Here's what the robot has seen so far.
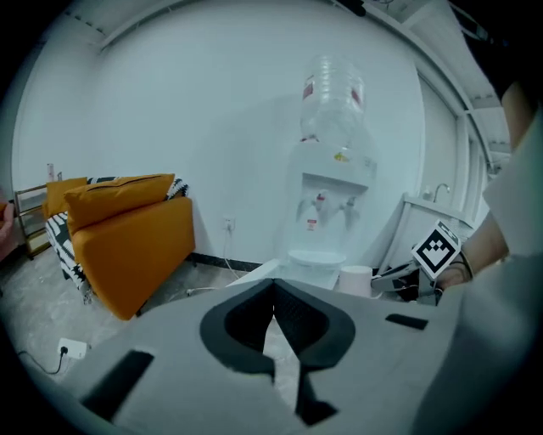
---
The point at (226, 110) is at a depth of 61.2 cm.
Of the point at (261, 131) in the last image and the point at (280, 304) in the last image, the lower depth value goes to the point at (280, 304) in the last image.
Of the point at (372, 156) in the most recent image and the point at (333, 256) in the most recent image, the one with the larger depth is the point at (372, 156) in the most recent image.
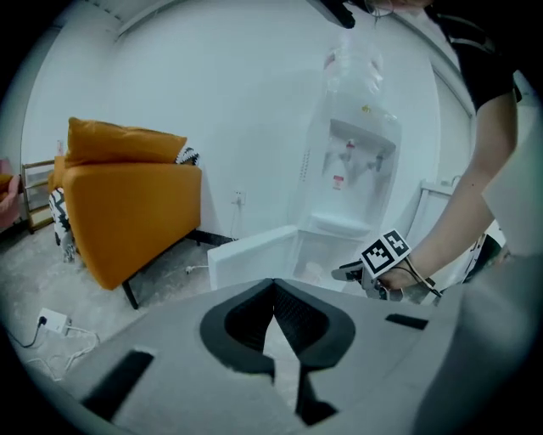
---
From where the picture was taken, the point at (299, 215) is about 42.0 cm away.
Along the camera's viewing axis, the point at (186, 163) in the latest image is 64.3 cm out.
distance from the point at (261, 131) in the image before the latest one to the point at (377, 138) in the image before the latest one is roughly 78.5 cm
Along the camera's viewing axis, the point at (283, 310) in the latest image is 8.6 cm out.
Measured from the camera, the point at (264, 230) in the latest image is 82.4 cm away.
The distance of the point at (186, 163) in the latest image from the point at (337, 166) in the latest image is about 77.8 cm.
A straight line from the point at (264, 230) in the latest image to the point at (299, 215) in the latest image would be 43.8 cm long.
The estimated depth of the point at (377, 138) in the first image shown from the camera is 64.3 cm.
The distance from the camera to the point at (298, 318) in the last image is 7.2 cm.
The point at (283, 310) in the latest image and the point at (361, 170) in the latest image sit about 44.8 cm from each other.
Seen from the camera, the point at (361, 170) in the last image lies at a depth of 35.4 cm.
